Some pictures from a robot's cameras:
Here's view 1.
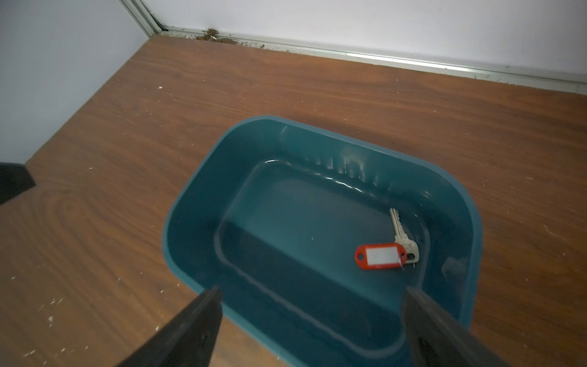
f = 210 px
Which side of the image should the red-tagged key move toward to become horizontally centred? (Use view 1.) Left
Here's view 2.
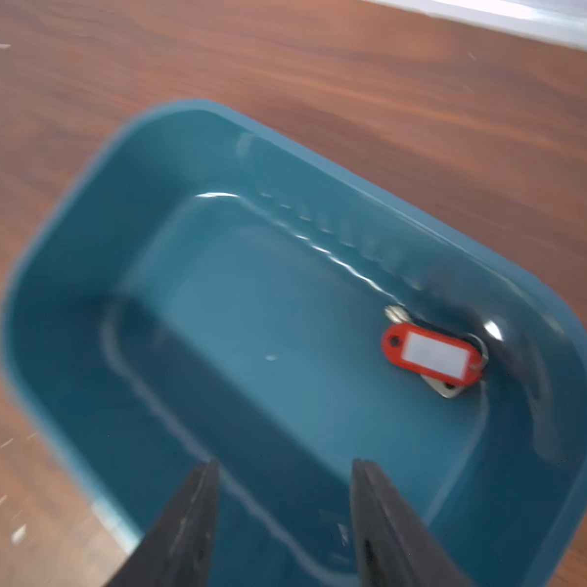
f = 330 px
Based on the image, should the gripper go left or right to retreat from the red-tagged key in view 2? Left
